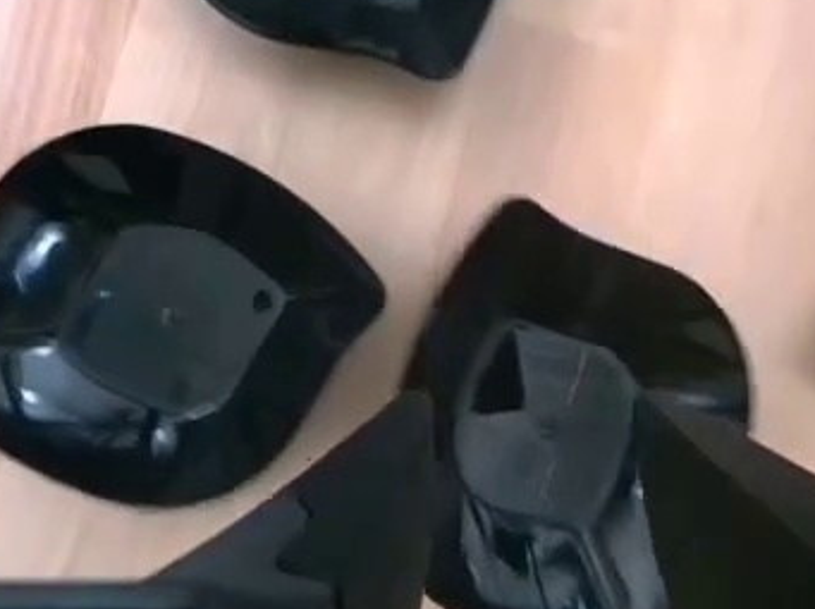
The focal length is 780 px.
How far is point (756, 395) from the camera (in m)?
0.211
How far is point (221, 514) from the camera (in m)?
0.202
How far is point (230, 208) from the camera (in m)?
0.190
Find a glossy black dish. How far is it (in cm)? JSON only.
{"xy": [137, 318], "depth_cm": 19.8}
